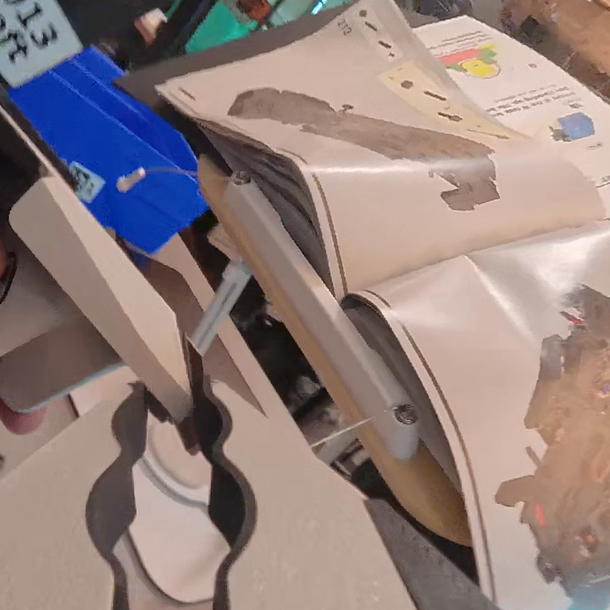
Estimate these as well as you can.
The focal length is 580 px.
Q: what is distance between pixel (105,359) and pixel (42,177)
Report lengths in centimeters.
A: about 5.5 centimeters
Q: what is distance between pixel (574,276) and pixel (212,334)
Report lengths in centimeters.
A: about 23.8 centimeters
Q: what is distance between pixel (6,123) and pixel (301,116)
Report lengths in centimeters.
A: about 32.9 centimeters
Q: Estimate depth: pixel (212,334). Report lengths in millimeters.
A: about 467 millimeters
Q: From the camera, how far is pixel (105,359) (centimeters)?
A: about 16.8 centimeters
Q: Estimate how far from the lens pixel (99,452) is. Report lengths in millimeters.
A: about 96 millimeters
